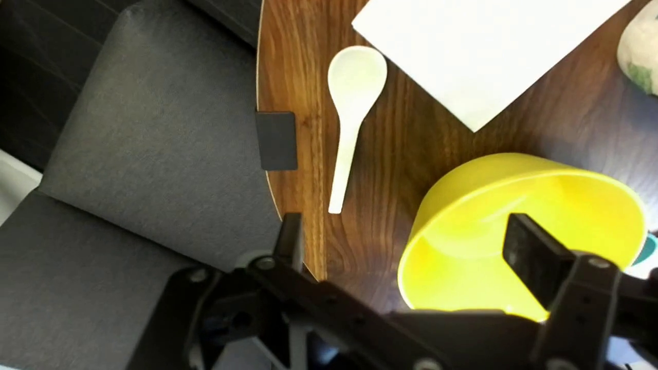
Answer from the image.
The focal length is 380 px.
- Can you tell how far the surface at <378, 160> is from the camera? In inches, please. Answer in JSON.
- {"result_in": 11.7}
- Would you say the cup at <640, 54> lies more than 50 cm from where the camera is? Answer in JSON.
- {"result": false}
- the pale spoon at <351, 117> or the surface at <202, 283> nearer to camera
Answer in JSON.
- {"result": "surface at <202, 283>"}
